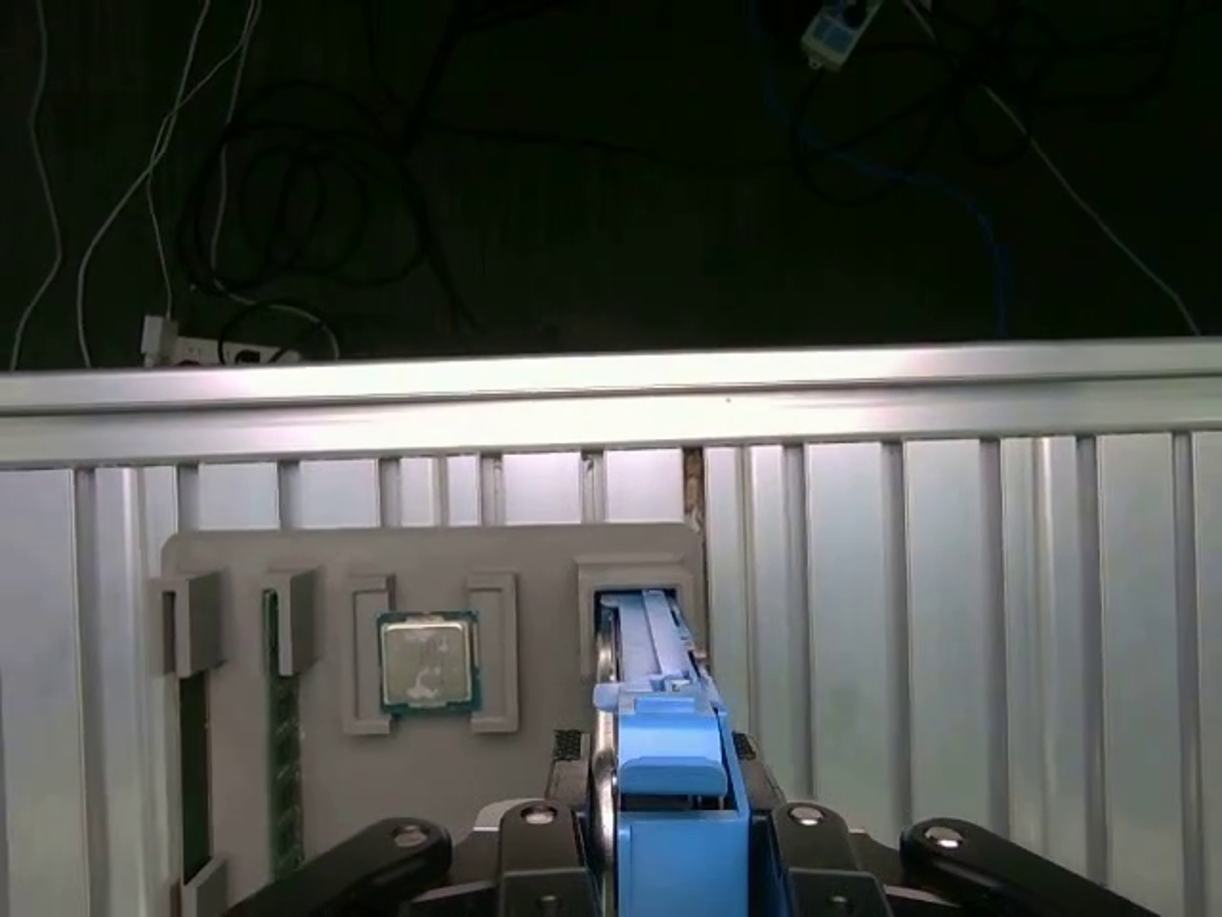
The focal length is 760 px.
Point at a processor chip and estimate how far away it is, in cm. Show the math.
Position in the image: (426, 663)
Edges: (426, 614), (431, 711)
Size in the image = sqrt((431 - 426)^2 + (711 - 614)^2) = 97 px
Actual size: about 3.6 cm
Distance = focal length * actual size / size in the image = 760 * 3.6 / 97 = 28.2 cm
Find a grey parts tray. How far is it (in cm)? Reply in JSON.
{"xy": [535, 558], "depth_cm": 29.0}
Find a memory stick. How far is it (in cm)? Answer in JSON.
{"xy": [281, 747], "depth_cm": 26.9}
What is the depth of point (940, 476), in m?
0.302
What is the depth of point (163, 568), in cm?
28.5
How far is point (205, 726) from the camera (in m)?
0.284
